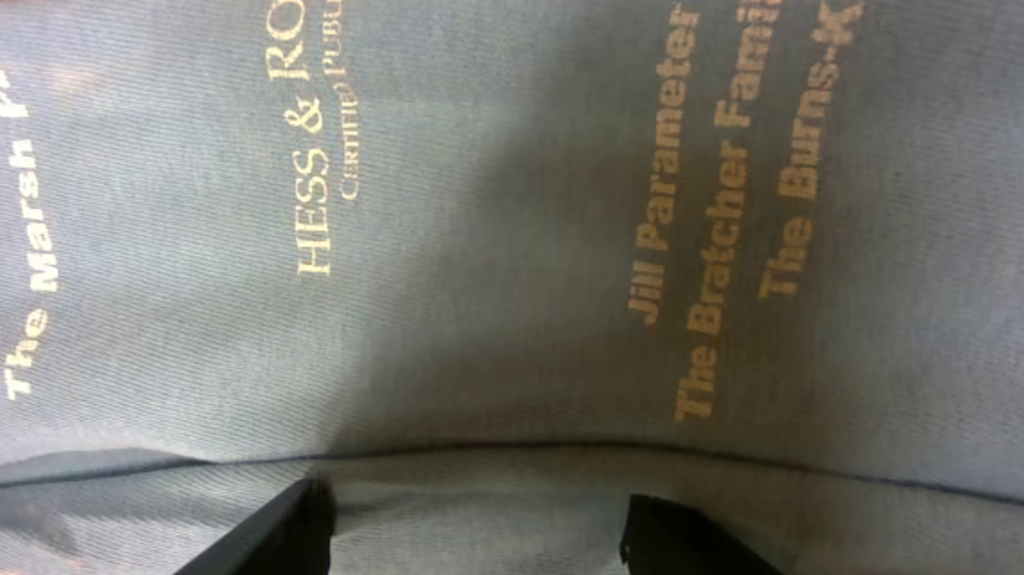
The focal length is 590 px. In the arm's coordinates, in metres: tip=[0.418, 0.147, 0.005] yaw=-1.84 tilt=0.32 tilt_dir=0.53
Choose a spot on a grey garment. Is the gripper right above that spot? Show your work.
Grey garment: at (466, 348)
Where the gripper would land: (477, 512)
Gap right in the picture ≈ -0.003 m
Gap up in the picture ≈ 0.025 m
Picture right, in the arm's axes = (cos(yaw), sin(yaw)) = (cos(-1.84), sin(-1.84)) = (-0.266, -0.964)
Picture up, in the arm's axes = (-sin(yaw), cos(yaw)) = (0.964, -0.266)
Move = gap right · picture right + gap up · picture up = -0.003 · (-0.266, -0.964) + 0.025 · (0.964, -0.266) = (0.025, -0.004) m
Target = tip + move = (0.418, 0.147) + (0.025, -0.004) = (0.443, 0.143) m
Length of the move = √(0.025² + (-0.004)²) = 0.025 m
Lined up (within 0.02 m)? 0.025 ≥ 0.02, so no
